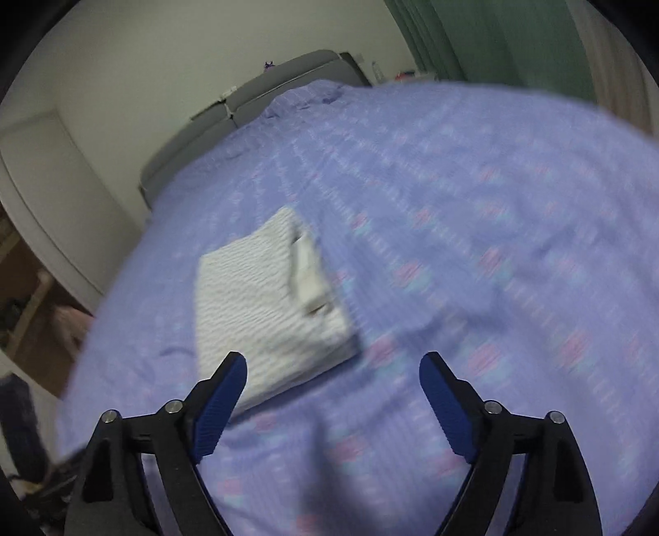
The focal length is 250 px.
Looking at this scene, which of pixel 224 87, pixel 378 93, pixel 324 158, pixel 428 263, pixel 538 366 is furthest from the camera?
pixel 224 87

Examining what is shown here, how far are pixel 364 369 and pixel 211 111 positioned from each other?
6.656ft

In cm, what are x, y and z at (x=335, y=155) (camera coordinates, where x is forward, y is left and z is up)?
(39.7, -0.5, 21.9)

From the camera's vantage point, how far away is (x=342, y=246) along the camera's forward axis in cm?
23.6

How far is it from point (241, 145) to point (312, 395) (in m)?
1.27

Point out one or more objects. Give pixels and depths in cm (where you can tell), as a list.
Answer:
- folded cloth [268,305]
- bedspread [474,248]: 16.9 cm

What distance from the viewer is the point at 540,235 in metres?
0.15

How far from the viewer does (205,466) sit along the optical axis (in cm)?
15.1

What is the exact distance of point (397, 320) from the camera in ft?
0.55

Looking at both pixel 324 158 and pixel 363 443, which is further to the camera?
pixel 324 158

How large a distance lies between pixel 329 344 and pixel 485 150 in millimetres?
285

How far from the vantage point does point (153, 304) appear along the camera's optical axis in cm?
36.3

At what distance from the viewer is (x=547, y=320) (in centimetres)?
11.7

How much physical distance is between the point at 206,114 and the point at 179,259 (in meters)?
1.67

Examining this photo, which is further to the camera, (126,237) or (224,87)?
(126,237)

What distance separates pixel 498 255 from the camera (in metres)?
0.16

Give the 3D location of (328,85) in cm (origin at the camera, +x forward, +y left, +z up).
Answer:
(107.4, 2.3, 106.8)

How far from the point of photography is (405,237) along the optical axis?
0.679 feet
